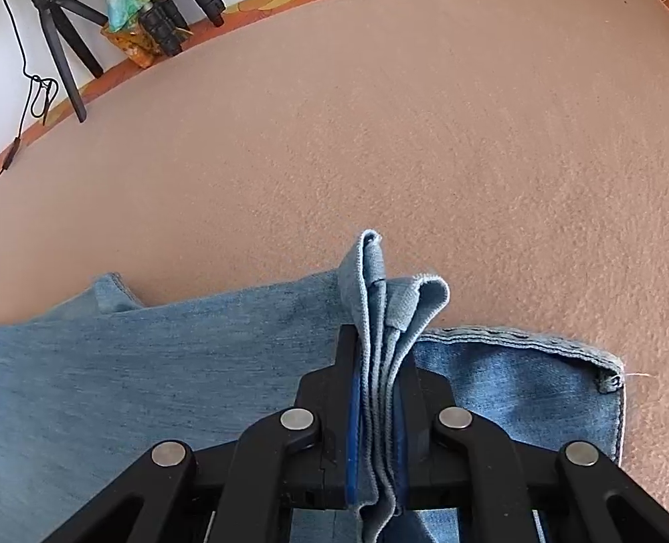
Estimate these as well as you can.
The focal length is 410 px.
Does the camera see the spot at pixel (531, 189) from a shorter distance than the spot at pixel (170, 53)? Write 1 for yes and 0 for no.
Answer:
1
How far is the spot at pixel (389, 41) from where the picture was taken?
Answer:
approximately 28.0 centimetres
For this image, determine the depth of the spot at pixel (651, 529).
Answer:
approximately 4.2 centimetres
